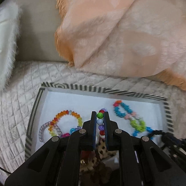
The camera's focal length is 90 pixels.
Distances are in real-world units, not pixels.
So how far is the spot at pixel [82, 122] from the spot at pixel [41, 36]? 299 mm
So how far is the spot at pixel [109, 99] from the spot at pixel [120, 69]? 92 mm
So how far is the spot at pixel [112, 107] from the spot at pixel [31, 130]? 189 mm
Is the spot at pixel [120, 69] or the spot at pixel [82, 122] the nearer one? the spot at pixel [82, 122]
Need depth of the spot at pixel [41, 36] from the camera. 219 mm
